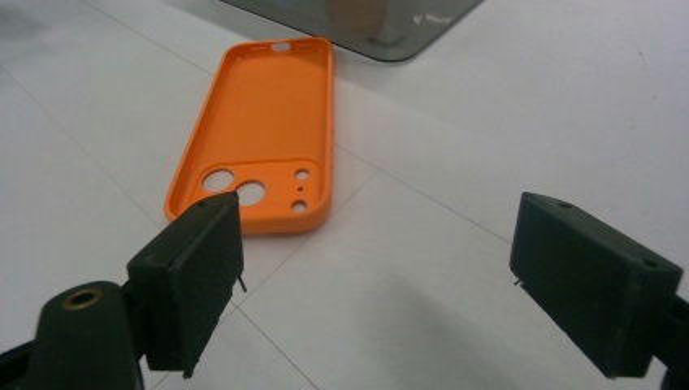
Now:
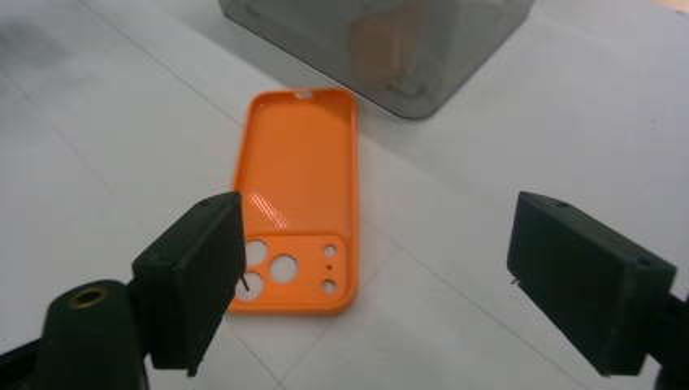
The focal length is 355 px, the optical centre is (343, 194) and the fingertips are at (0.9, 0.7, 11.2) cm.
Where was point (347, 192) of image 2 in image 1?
[322, 124]
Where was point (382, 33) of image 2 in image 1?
out of view
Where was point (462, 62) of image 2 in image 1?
[443, 13]
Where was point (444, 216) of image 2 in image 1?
[427, 142]
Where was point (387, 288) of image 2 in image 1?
[366, 207]
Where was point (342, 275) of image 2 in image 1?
[314, 194]
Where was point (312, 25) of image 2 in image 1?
out of view
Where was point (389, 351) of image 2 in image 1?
[368, 268]
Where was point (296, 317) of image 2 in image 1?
[264, 239]
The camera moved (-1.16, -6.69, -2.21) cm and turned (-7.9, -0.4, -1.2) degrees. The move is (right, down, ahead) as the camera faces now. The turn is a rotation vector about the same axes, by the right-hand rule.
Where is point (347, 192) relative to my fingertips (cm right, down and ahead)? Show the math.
Same point in image 1: (322, 124)
Lens distortion: small
Corrected for the turn = (322, 124) rotated by (7.9, 0.4, 1.2) degrees = (326, 71)
Parallax in y = 71 - 192 = -121 px
Pixels from centre = 71 - 194 = -123 px
Depth = (focal length * move down - pixels from centre * move ahead) / parallax = (355 * (-6.69) - (-123) * (-2.21)) / (-121) = (-2374.95 - 271.83) / (-121) = -2646.78 / (-121) = 21.9 cm
Right of the camera = (x - centre x) * depth / focal length = (347 - 343) * 21.9 / 355 = 0.2 cm
Down from the camera = (y - centre y) * depth / focal length = (192 - 194) * 21.9 / 355 = -0.1 cm
From the fingertips = (right, down, depth) - fingertips = (0.2, -0.1, 21.9) - (0.9, 0.7, 11.2) = (-0.7, -0.8, 10.7) cm
Between the fingers? no
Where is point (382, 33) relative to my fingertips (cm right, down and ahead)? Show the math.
Same point in image 1: out of view, so can't triangulate
Depth ~ 19.7 cm
Right of the camera = (x - centre x) * depth / focal length = (382 - 343) * 19.7 / 355 = 2.2 cm
Down from the camera = (y - centre y) * depth / focal length = (33 - 194) * 19.7 / 355 = -8.9 cm
From the fingertips = (right, down, depth) - fingertips = (2.2, -8.9, 19.7) - (0.9, 0.7, 11.2) = (1.3, -9.6, 8.5) cm
Between the fingers? no
